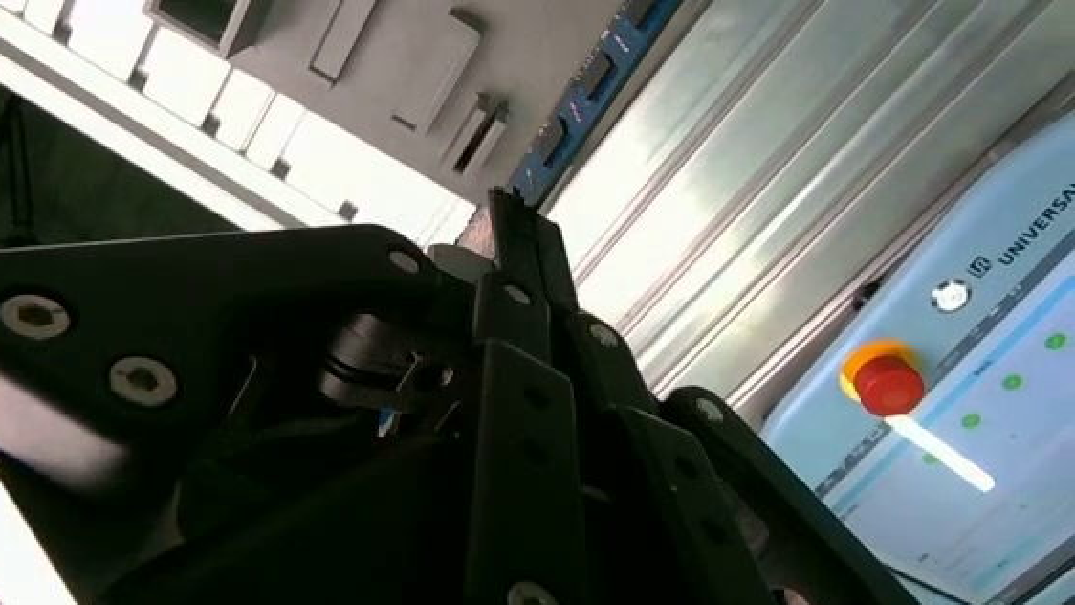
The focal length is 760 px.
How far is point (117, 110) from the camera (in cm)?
37.7
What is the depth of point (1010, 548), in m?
0.432
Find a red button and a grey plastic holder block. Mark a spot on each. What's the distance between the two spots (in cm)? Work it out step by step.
Red button: at (890, 387), depth ≈ 35.5 cm
Grey plastic holder block: at (354, 4), depth ≈ 32.5 cm
Gap across the image ≈ 30.0 cm
Depth gap = 35.5 − 32.5 = 3.0 cm
Distance = √(gap across the image² + depth gap²) = √(30.0² + 3.0²) = 30.1 cm
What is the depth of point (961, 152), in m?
0.354
